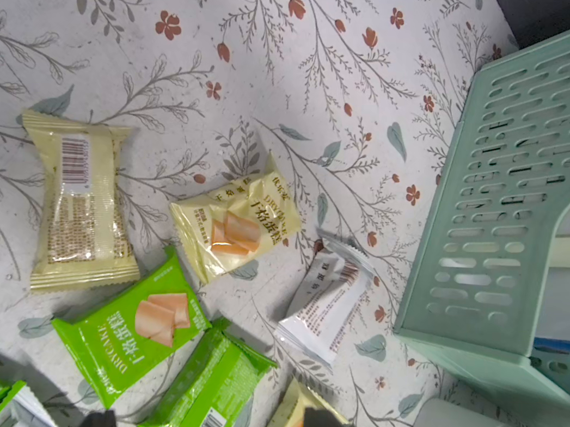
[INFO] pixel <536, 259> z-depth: 277 mm
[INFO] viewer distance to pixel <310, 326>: 249 mm
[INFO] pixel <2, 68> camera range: 162 mm
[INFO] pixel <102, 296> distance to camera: 184 mm
